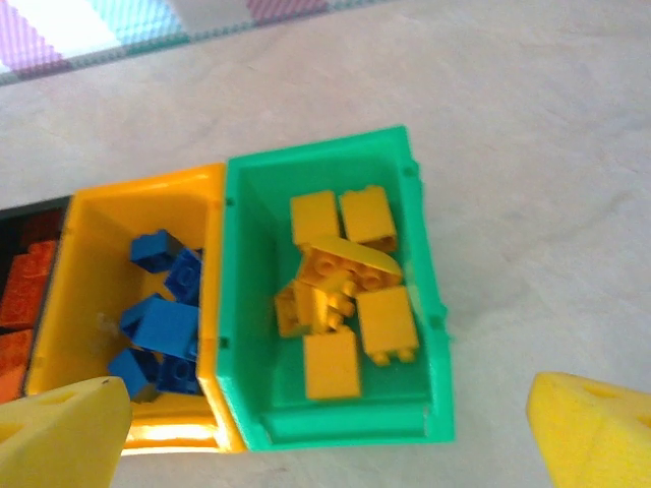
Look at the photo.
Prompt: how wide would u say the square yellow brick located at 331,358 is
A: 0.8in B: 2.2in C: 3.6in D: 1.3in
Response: D

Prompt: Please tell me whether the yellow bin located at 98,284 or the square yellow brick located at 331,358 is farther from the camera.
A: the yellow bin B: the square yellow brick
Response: A

